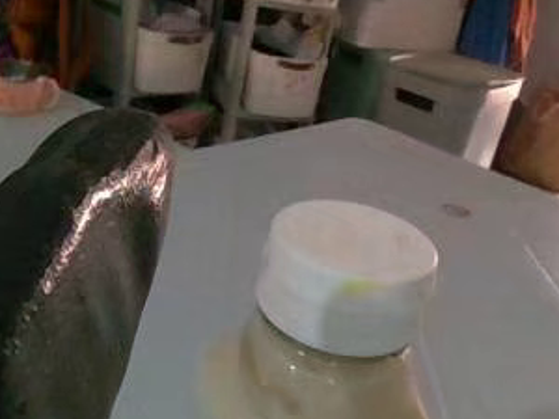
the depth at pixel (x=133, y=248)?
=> Maybe 0.089 meters.
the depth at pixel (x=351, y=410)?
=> Maybe 0.179 meters.
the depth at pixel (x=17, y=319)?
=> Maybe 0.066 meters.
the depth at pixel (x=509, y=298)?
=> Maybe 0.484 meters.
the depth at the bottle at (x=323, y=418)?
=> Maybe 0.178 meters.
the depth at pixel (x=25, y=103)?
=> Maybe 1.209 meters.
